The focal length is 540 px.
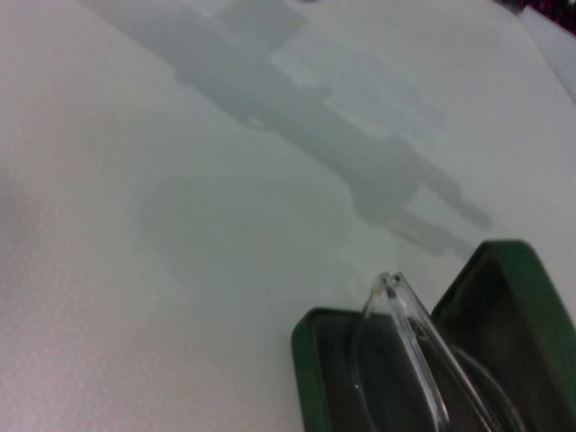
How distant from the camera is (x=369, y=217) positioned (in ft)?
1.00

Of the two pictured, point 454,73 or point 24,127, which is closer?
point 24,127

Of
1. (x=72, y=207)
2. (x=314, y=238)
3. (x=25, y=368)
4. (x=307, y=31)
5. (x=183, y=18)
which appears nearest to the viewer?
(x=25, y=368)

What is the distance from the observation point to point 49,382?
17.5cm

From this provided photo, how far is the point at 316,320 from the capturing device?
226 millimetres

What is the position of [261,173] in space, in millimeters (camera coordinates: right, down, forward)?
(-17, -23, 287)

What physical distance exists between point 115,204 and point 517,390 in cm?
17.0

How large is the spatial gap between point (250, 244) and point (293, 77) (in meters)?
0.16

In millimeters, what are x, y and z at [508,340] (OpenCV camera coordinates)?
(74, 43, 191)

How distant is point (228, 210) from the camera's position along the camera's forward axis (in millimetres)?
259

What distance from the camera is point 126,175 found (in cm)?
24.3

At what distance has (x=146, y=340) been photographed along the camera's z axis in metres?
0.20

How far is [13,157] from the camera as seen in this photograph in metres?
0.22

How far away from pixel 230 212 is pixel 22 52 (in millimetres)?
125

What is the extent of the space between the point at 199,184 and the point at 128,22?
12.2 centimetres

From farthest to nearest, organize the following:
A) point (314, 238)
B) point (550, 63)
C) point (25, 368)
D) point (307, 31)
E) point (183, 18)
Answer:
point (550, 63) → point (307, 31) → point (183, 18) → point (314, 238) → point (25, 368)

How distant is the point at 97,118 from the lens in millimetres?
257

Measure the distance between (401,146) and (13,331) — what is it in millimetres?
270

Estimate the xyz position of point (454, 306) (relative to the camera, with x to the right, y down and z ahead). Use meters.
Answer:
(0.065, 0.036, 0.224)

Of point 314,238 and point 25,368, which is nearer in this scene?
point 25,368

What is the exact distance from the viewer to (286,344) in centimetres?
22.6

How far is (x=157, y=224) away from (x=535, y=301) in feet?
0.49

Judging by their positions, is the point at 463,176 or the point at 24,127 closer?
the point at 24,127
